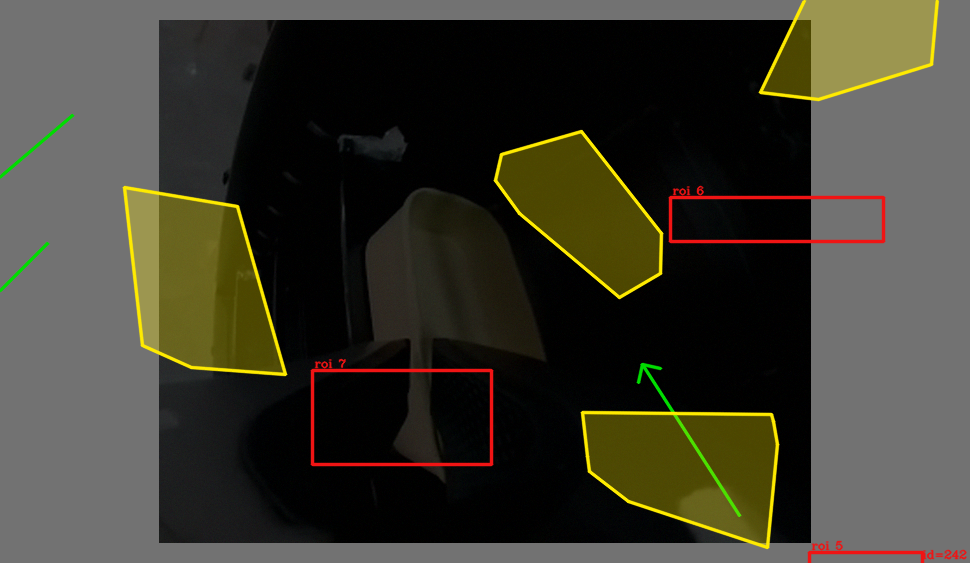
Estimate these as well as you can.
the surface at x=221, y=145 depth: 48.6 cm.
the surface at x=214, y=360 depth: 38.7 cm.
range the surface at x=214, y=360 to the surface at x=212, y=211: 41.1 cm.
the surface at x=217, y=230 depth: 47.5 cm.
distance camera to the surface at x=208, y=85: 42.9 cm.
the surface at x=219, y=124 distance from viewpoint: 47.6 cm.
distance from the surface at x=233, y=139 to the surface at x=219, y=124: 8.4 cm.
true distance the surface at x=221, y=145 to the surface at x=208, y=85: 29.3 cm.
